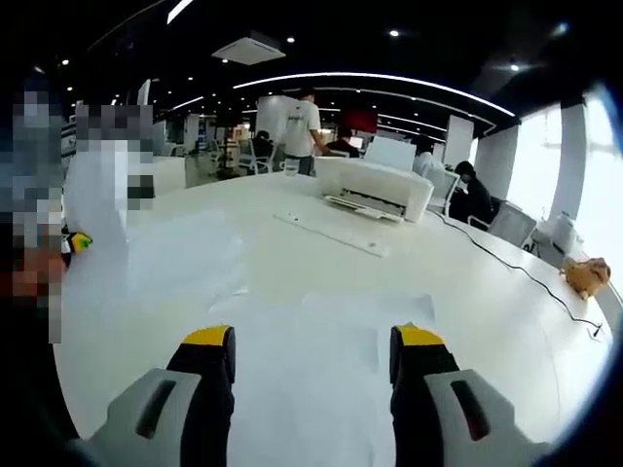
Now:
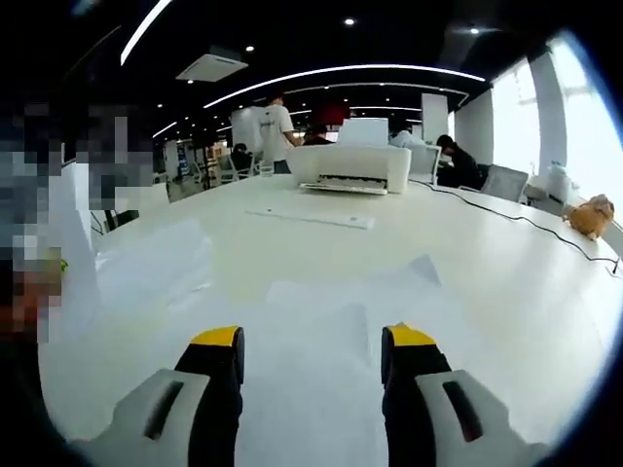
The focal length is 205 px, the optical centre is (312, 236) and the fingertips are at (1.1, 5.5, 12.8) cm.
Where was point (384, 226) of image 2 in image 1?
[397, 255]
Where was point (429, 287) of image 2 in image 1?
[426, 320]
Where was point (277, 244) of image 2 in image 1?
[304, 260]
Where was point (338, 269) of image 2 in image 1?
[355, 293]
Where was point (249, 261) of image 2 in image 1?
[279, 272]
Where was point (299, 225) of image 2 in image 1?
[323, 242]
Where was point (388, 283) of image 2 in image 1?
[394, 313]
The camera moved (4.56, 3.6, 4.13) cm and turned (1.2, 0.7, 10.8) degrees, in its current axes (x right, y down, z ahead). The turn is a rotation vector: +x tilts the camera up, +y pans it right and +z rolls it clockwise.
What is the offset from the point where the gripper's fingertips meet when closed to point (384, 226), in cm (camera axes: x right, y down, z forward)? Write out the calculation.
In image 1: (397, 255)
Lens distortion: too large to triangulate
Depth by eye ~ 35.8 cm
Right of the camera ~ 13.1 cm
Down from the camera ~ -1.9 cm
From the fingertips = (right, down, depth) - fingertips = (13.1, -1.9, 35.8) - (1.1, 5.5, 12.8) = (12.0, -7.4, 23.0) cm
Between the fingers? no
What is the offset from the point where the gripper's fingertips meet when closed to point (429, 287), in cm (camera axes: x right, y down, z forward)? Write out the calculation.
In image 1: (426, 320)
Lens distortion: too large to triangulate
Depth by eye ~ 19.5 cm
Right of the camera ~ 13.0 cm
Down from the camera ~ 5.6 cm
From the fingertips = (right, down, depth) - fingertips = (13.0, 5.6, 19.5) - (1.1, 5.5, 12.8) = (11.9, 0.1, 6.7) cm
Between the fingers? no
